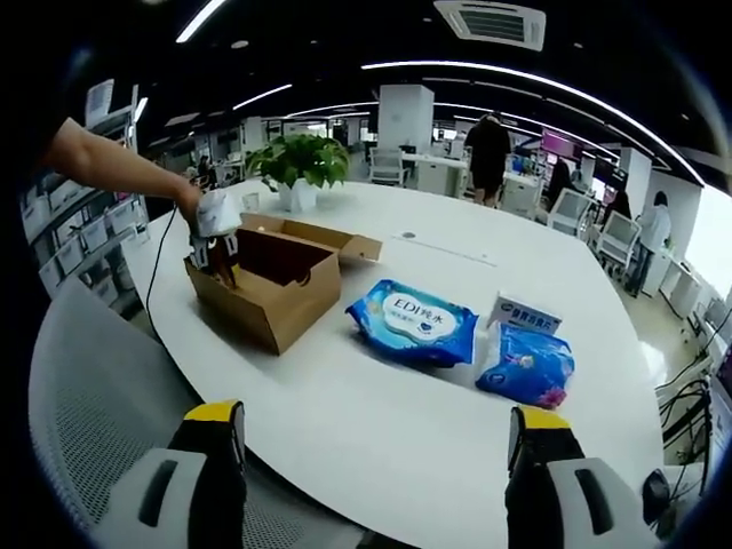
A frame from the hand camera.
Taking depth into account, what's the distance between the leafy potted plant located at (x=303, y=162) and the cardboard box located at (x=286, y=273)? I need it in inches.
~18.8 inches
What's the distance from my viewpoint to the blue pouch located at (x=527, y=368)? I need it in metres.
~0.242 metres
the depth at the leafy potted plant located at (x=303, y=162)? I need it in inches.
~27.5 inches
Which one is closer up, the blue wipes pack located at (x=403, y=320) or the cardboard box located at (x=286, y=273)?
the blue wipes pack
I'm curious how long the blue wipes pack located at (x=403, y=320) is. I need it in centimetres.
~17.1 centimetres
